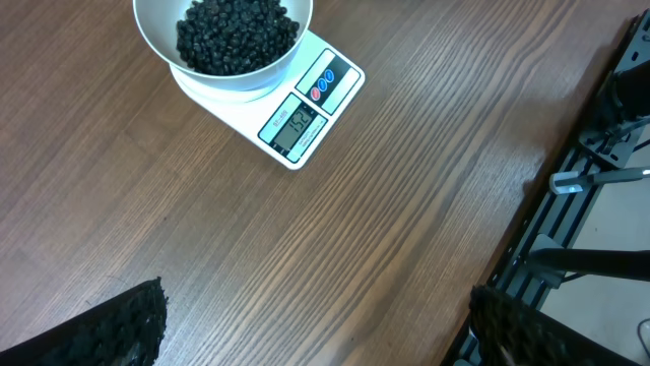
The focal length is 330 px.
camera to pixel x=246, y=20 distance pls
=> The depth is 13.8 inches.
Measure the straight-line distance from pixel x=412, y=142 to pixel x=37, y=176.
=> They're about 17.2 inches apart.
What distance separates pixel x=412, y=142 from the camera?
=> 16.3 inches or so.
